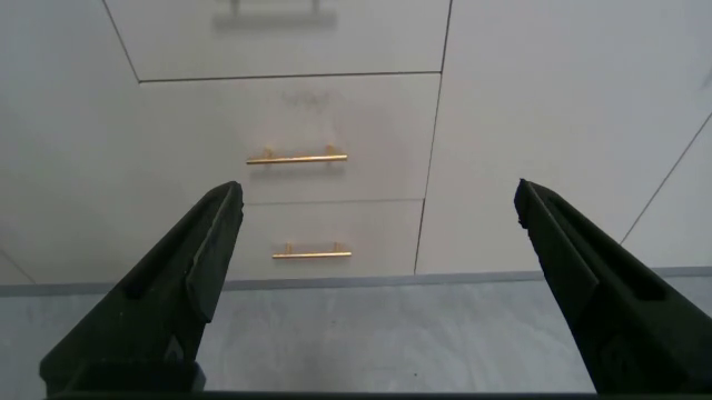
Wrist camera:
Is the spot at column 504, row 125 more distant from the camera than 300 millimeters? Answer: Yes
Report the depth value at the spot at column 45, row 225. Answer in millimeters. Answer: About 633 millimeters
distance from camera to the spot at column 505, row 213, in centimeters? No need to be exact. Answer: About 61 centimeters
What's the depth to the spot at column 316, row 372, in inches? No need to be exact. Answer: About 28 inches
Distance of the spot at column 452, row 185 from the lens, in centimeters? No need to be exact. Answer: About 57 centimeters
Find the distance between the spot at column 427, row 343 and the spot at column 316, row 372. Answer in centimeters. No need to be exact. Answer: About 23 centimeters
